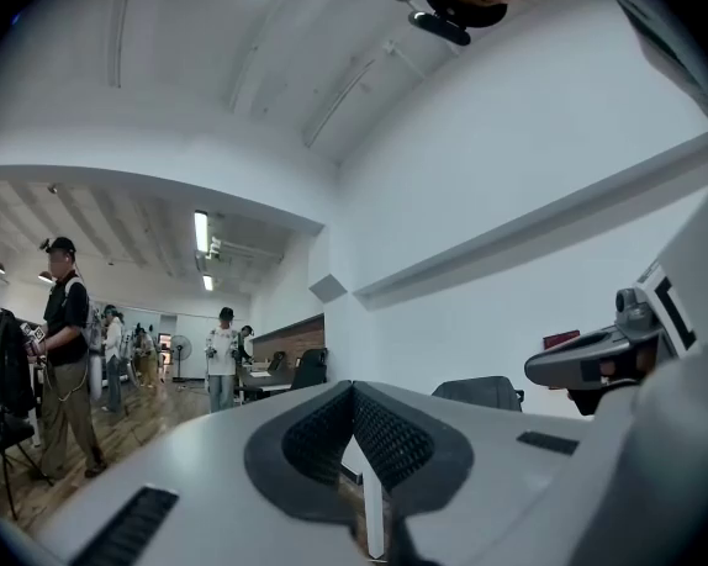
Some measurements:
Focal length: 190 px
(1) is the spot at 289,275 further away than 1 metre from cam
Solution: yes
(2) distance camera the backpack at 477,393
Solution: about 0.55 metres
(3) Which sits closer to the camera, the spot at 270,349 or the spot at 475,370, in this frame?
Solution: the spot at 475,370
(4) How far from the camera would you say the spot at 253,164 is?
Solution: about 1.37 metres
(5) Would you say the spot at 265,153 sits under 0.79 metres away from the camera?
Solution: no
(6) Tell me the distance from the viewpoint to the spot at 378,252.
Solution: about 1.30 metres
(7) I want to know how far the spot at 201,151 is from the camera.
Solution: about 1.08 metres
